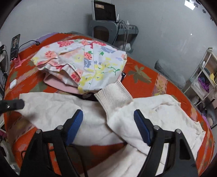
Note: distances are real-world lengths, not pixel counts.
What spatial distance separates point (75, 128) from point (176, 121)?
0.979ft

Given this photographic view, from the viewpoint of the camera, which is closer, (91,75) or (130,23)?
(91,75)

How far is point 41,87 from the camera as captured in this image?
8.65 inches

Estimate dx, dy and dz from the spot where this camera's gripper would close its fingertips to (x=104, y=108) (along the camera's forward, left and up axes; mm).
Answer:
(37, 11, -5)

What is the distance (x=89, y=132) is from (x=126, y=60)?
24.4cm

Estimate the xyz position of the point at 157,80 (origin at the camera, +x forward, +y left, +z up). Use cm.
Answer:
(31.5, -21.0, 3.6)

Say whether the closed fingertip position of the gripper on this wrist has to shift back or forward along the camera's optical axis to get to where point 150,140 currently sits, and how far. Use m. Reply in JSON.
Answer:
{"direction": "back", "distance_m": 0.071}

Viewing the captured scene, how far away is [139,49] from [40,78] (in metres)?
1.140

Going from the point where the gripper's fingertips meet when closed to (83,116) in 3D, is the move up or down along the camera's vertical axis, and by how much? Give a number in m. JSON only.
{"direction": "down", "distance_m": 0.028}

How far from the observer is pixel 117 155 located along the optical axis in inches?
5.43

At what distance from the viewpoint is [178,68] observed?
753mm

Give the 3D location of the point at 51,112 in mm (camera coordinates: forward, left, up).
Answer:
(173, 149, -61)

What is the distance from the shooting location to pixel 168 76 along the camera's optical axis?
500mm

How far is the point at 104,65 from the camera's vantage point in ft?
0.708

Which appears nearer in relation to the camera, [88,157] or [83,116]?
[88,157]

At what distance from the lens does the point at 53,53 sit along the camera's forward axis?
219 mm

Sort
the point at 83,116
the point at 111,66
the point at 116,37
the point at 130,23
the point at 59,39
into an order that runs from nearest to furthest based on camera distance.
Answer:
the point at 83,116 → the point at 111,66 → the point at 59,39 → the point at 116,37 → the point at 130,23

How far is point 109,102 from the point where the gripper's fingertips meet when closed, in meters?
0.044

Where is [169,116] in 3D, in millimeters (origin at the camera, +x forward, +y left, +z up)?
(207, -197, -92)

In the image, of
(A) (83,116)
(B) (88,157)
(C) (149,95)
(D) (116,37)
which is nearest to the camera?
(B) (88,157)

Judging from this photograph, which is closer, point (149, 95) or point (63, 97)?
point (63, 97)

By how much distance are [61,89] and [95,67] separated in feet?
0.409

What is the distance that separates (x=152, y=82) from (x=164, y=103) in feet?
0.339

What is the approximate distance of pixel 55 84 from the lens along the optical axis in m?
0.226

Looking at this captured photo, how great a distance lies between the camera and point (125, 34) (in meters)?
0.651

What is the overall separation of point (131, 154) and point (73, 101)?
192 mm

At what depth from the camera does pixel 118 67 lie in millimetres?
217
